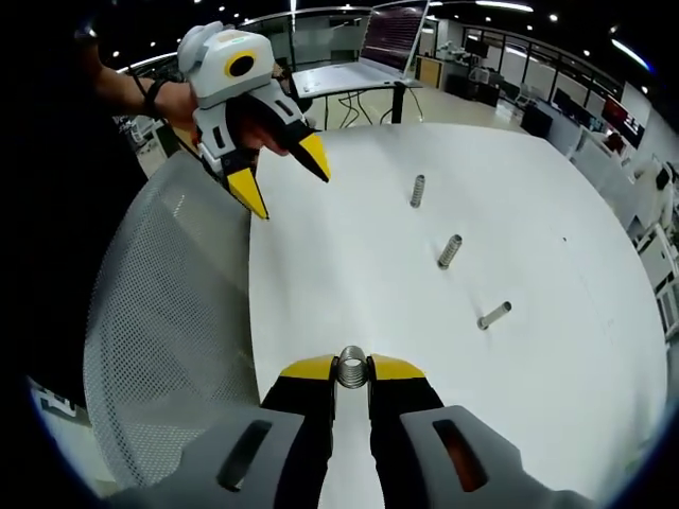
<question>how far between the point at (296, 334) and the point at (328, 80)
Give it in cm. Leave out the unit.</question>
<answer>56.1</answer>
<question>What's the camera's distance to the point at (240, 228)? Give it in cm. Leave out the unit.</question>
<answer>33.9</answer>
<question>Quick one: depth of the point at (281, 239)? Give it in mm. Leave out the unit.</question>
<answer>318</answer>
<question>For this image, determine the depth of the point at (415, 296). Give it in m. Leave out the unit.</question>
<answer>0.260</answer>
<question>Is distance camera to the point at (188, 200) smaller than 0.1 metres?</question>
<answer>no</answer>
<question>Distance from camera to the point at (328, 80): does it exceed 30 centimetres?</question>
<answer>yes</answer>
